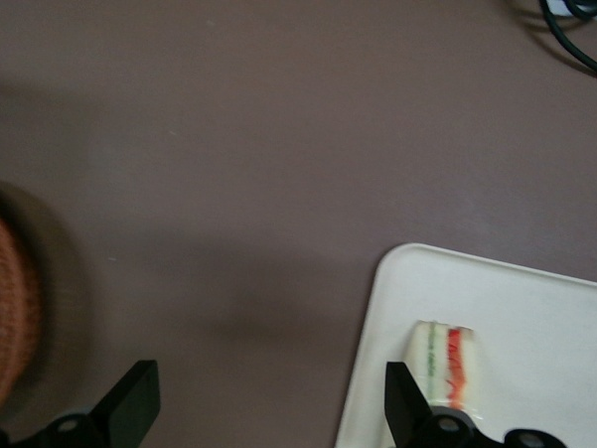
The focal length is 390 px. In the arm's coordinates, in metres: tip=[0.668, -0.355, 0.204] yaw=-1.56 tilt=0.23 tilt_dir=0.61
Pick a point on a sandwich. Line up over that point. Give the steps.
Sandwich: at (445, 363)
Where the gripper would land: (318, 303)
Gap right in the picture ~ 0.108 m
Gap up in the picture ~ -0.045 m
Picture right, in the arm's axes = (cos(yaw), sin(yaw)) = (cos(-1.56), sin(-1.56)) = (0.011, -1.000)
Picture up, in the arm's axes = (-sin(yaw), cos(yaw)) = (1.000, 0.011)
Move = gap right * picture right + gap up * picture up = 0.108 * (0.011, -1.000) + (-0.045) * (1.000, 0.011) = (-0.044, -0.108) m
Target = tip + move = (0.668, -0.355) + (-0.044, -0.108) = (0.624, -0.463) m
Length of the move = sqrt((-0.044)**2 + (-0.108)**2) = 0.117 m
Lined up before the move (within 0.02 m)? 0.117 >= 0.02, so no
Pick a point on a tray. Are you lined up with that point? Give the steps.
Tray: at (539, 328)
Where the gripper would land: (318, 303)
Gap right in the picture ~ 0.195 m
Gap up in the picture ~ -0.021 m
Picture right, in the arm's axes = (cos(yaw), sin(yaw)) = (cos(-1.56), sin(-1.56)) = (0.011, -1.000)
Picture up, in the arm's axes = (-sin(yaw), cos(yaw)) = (1.000, 0.011)
Move = gap right * picture right + gap up * picture up = 0.195 * (0.011, -1.000) + (-0.021) * (1.000, 0.011) = (-0.019, -0.195) m
Target = tip + move = (0.668, -0.355) + (-0.019, -0.195) = (0.649, -0.550) m
Length of the move = sqrt((-0.019)**2 + (-0.195)**2) = 0.196 m
Lined up (within 0.02 m)? 0.196 >= 0.02, so no
